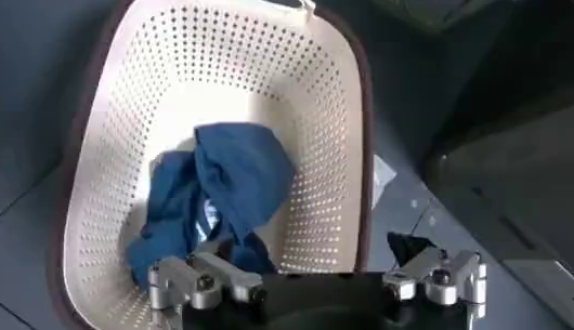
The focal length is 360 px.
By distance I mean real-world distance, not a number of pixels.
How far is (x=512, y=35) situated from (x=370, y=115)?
2.230 feet

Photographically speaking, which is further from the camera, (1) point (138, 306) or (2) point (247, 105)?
(2) point (247, 105)

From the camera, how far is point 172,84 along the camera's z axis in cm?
58.2

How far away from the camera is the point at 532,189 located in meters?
0.492

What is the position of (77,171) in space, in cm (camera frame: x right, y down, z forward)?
(-19.7, 0.6, 34.0)

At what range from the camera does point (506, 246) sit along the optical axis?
0.626 meters

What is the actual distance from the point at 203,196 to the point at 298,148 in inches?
7.17

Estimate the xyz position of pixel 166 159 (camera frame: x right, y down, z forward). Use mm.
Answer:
(-182, -9, 543)

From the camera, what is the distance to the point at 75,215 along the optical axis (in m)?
0.339

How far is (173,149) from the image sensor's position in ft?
1.885

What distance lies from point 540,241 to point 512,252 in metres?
0.080

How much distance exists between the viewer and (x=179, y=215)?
494 mm

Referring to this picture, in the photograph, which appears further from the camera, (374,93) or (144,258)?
(374,93)

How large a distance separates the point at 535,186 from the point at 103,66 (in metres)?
0.560

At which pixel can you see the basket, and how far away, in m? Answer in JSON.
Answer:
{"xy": [114, 118], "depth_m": 0.430}

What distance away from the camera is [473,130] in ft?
1.895

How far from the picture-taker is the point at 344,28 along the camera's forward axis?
44.4cm
